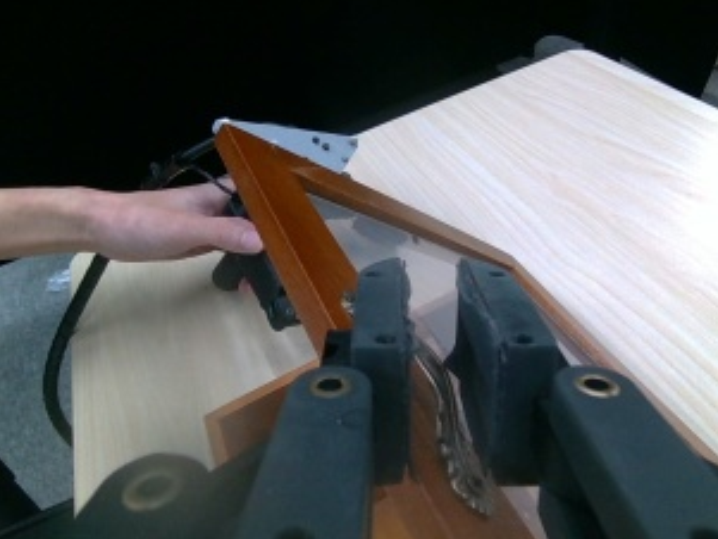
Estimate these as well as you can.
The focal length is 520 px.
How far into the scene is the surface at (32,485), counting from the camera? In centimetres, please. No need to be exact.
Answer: 114
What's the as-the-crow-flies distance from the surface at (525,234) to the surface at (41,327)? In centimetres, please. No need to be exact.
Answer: 149
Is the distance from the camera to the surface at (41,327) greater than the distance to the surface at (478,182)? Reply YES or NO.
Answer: YES
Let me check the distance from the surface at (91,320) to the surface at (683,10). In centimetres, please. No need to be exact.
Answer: 125
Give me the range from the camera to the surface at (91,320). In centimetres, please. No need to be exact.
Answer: 44
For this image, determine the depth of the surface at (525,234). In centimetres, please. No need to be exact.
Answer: 41
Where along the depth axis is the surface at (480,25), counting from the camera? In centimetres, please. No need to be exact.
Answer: 120
